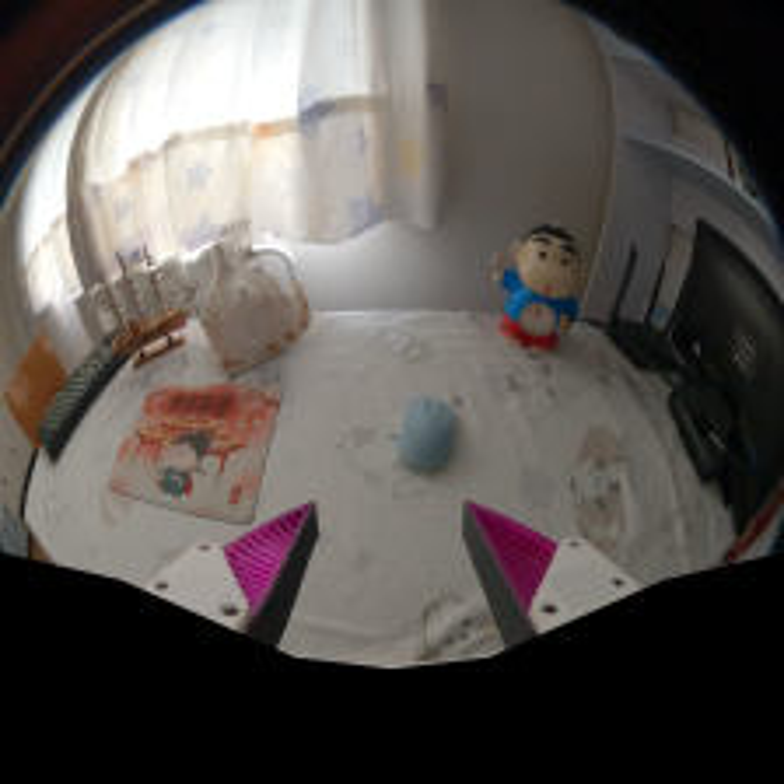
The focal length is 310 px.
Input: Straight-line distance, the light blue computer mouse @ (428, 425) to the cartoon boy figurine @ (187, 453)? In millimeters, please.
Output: 311
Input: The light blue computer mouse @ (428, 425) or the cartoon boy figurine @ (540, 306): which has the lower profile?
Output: light blue computer mouse
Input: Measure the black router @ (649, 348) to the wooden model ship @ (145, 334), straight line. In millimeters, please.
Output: 1023
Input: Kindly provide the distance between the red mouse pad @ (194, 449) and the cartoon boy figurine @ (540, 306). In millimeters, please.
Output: 556
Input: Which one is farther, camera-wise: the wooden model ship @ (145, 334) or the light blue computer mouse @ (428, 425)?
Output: wooden model ship
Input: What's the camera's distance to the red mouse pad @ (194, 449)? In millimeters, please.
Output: 333
